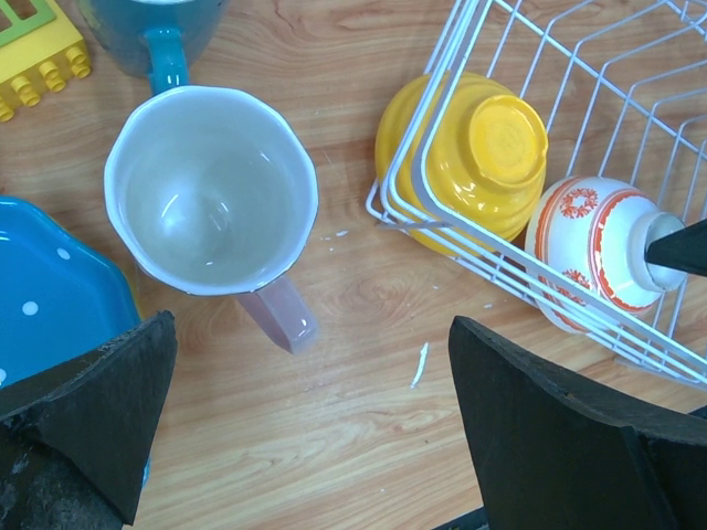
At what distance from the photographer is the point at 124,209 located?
0.577ft

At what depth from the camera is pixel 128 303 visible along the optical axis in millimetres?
224

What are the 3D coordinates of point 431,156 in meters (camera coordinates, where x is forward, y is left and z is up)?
(0.277, -0.044, 0.062)

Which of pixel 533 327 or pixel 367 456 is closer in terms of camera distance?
pixel 367 456

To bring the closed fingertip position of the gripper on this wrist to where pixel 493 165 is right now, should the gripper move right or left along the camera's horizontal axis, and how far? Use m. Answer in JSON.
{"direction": "right", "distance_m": 0.092}

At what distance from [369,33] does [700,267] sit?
0.257m

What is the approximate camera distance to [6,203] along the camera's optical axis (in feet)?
0.676

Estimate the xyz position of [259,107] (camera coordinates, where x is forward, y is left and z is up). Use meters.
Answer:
(0.192, 0.039, 0.064)

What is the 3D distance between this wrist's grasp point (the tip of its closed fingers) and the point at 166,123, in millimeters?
109

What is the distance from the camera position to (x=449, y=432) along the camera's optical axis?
0.340 m

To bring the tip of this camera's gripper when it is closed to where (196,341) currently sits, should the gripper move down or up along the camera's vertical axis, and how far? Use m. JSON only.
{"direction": "down", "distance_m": 0.027}

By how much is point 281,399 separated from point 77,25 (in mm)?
256

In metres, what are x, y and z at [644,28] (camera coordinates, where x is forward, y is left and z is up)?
(0.455, -0.264, 0.216)

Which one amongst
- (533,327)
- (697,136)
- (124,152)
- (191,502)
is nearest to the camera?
(124,152)

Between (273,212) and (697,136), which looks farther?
(697,136)

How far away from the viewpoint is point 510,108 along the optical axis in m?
0.290

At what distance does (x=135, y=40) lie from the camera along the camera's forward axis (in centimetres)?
21.5

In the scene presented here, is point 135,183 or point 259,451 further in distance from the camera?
point 259,451

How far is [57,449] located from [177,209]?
214 millimetres

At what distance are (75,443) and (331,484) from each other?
0.249 metres

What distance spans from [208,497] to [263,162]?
0.197m

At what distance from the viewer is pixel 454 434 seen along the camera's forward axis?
34.1 centimetres

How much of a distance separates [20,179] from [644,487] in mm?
301

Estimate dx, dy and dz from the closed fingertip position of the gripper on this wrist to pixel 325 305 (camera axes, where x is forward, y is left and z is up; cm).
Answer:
(16.4, 0.6, -0.8)

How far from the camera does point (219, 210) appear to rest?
281mm

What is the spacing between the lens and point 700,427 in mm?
72

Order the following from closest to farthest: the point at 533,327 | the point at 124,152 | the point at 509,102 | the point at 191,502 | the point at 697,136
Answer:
1. the point at 124,152
2. the point at 191,502
3. the point at 509,102
4. the point at 533,327
5. the point at 697,136
